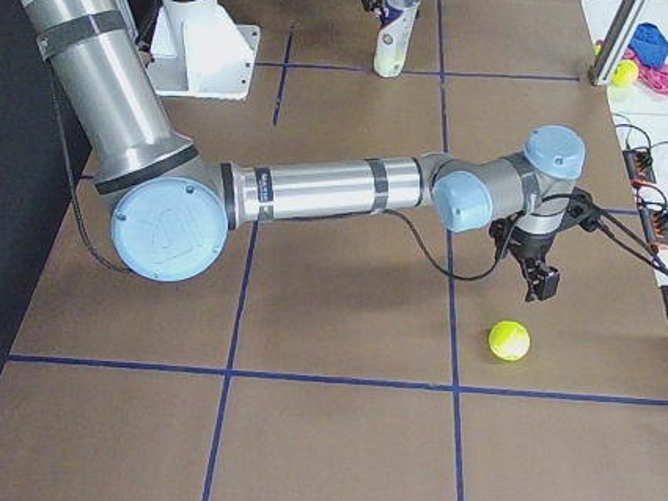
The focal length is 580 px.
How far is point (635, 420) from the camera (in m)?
0.98
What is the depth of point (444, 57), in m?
1.51
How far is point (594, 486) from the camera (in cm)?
91.6
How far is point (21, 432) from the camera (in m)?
0.97
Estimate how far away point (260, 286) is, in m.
1.12
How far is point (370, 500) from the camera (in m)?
0.91
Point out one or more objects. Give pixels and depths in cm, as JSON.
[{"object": "black orange connector strip", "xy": [656, 220], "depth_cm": 128.7}, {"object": "blue cloth", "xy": [649, 44], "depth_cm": 167.1}]
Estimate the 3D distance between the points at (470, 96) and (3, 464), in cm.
121.0
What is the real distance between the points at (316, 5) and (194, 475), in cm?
123.1
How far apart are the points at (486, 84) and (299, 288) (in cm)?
72.3
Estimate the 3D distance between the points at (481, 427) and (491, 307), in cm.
22.8
